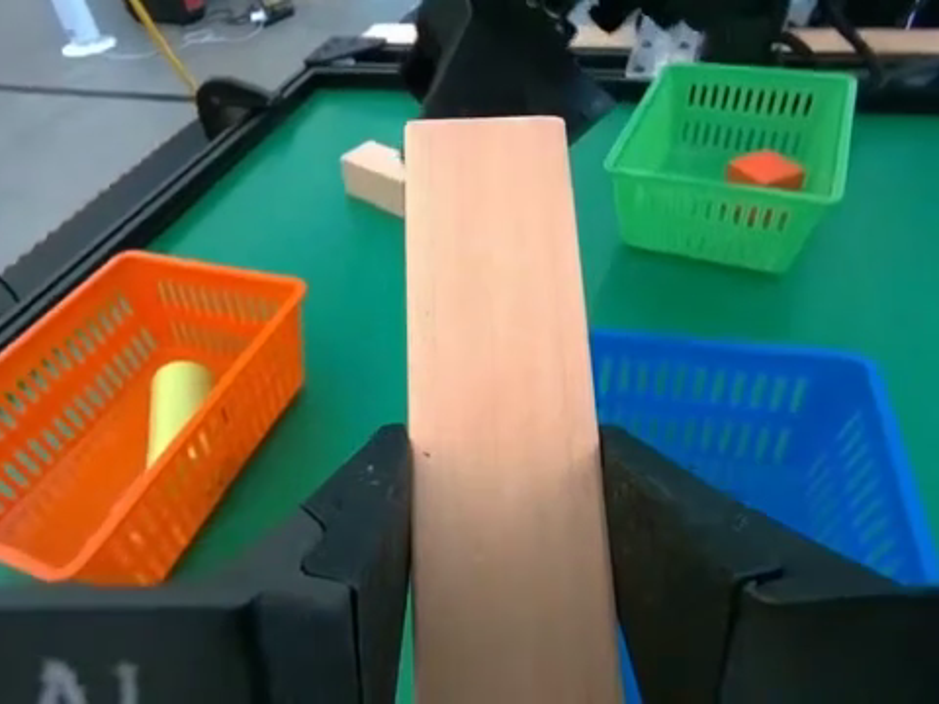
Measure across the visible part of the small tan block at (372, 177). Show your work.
Real span ~ 4.4 cm
Edge pixels: (372, 141), (372, 204)
Apparent span = 204 - 141 = 63 px
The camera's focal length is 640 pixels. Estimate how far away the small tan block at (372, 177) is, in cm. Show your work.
Distance = focal length * real span / apparent span = 640 * 4.4 / 63 = 44.7 cm
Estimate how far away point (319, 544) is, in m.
0.067
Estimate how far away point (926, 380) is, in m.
0.281
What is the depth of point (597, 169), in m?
0.436
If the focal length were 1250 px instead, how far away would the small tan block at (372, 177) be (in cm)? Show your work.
Distance = focal length * real span / apparent span = 1250 * 4.4 / 63 = 87.3 cm
